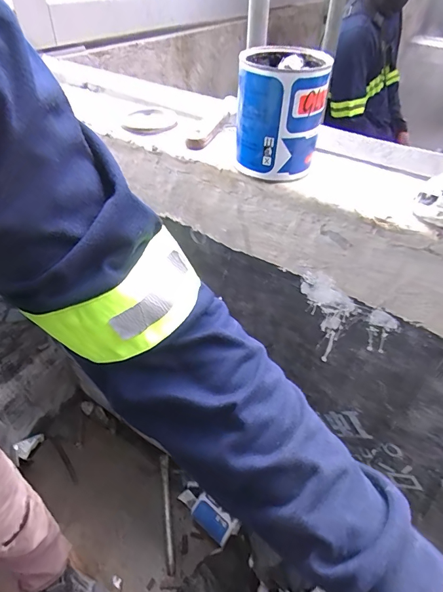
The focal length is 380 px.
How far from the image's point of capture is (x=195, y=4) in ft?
4.026

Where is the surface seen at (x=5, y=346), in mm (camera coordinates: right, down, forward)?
(-643, 151, 1132)

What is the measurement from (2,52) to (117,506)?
1.244 m

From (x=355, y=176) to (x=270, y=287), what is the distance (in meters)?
0.204

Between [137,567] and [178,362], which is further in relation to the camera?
[137,567]

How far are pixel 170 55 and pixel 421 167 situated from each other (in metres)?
1.030

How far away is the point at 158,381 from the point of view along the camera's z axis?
0.262 meters

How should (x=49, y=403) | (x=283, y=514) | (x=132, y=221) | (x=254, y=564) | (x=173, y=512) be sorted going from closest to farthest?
(x=132, y=221), (x=283, y=514), (x=254, y=564), (x=173, y=512), (x=49, y=403)

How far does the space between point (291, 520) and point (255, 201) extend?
36.8 cm

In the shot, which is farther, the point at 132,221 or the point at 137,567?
the point at 137,567

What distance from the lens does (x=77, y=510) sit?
1.127 meters

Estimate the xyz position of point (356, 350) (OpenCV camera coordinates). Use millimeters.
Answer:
(193, 78, 544)

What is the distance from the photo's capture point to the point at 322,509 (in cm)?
24.2

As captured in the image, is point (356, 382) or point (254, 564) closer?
point (356, 382)

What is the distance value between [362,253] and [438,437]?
0.987ft

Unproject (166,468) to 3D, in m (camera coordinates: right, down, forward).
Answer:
(-0.176, 0.548, 1.211)

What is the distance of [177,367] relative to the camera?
265 mm

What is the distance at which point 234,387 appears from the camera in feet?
0.875

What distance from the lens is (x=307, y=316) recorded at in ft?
1.847

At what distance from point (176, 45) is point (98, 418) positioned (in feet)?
4.195

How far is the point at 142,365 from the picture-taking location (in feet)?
0.864

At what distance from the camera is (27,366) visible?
4.036 ft

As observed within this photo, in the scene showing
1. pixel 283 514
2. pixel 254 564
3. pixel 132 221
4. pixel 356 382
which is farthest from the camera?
pixel 254 564
